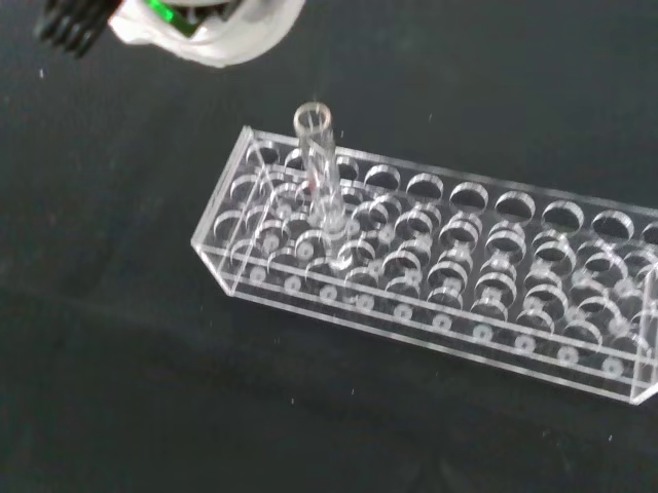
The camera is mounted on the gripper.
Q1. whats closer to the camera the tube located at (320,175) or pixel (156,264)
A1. tube located at (320,175)

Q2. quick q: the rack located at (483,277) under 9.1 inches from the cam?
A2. No

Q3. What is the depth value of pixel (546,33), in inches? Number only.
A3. 18.5

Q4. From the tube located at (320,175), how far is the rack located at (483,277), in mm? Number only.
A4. 136

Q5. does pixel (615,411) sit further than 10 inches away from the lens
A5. Yes

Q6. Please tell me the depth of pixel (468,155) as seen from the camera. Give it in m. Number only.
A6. 0.429

